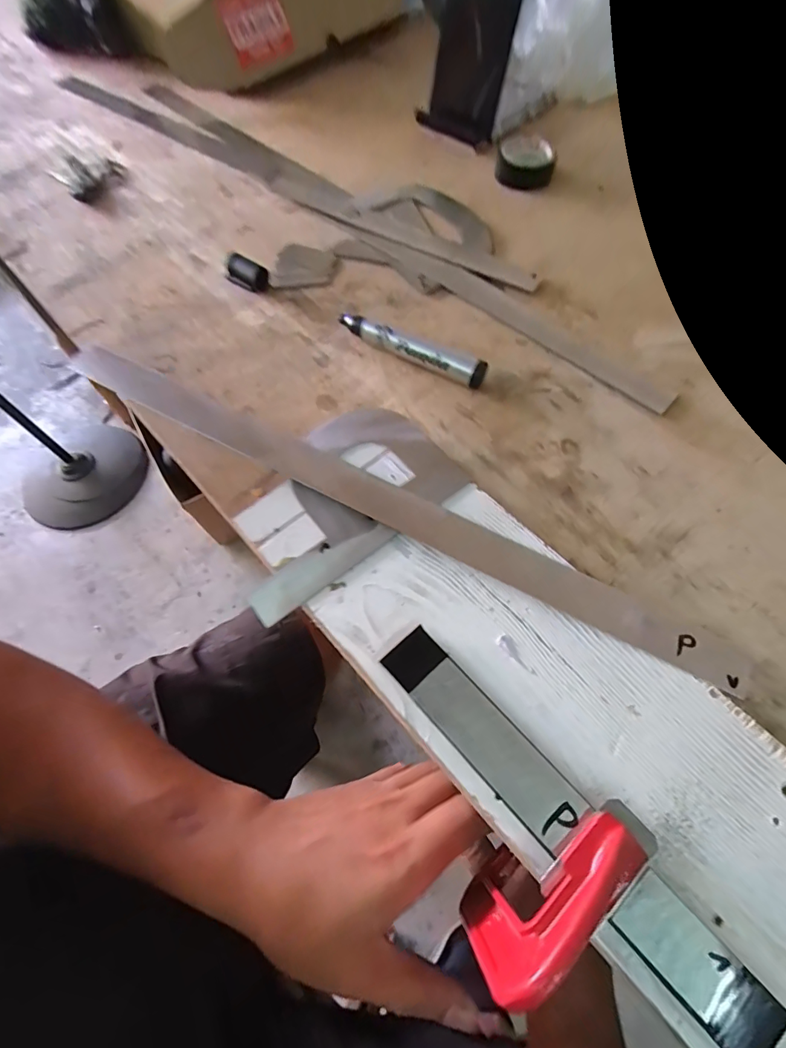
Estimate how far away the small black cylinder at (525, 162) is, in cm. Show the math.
Opposite edges: (495, 162), (556, 162)
Actual span ≈ 5.4 cm
Span in the image = 556 − 495 = 61 px
Focal length ≈ 440 px
Distance from the camera = focal length × actual span ÷ span in the image = 440 × 5.4 ÷ 61 = 39.0 cm
